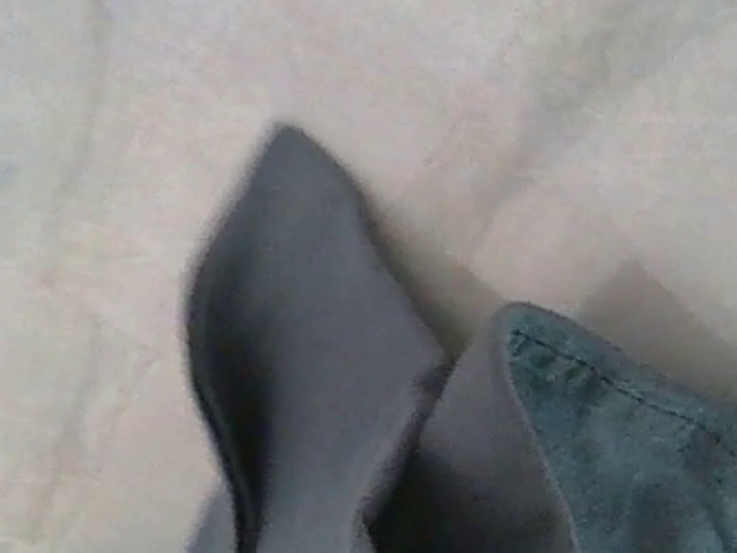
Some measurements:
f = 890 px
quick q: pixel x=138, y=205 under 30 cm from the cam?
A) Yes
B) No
A

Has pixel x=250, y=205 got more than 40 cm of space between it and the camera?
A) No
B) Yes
A

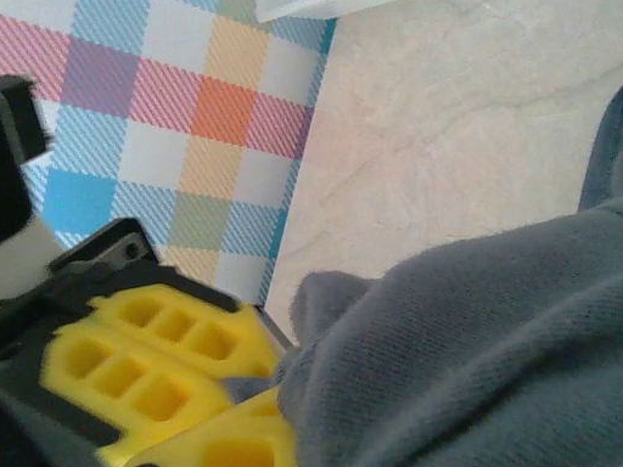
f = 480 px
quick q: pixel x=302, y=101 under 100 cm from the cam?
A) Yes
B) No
A

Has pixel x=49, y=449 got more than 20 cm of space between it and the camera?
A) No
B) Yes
A

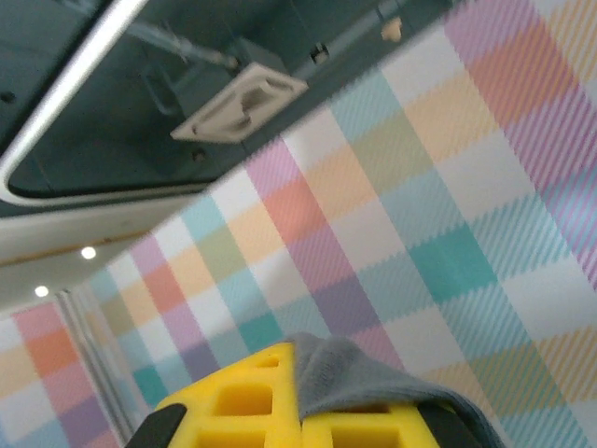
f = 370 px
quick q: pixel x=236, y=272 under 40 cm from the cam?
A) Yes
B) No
B

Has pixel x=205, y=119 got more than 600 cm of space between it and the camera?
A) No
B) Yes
A

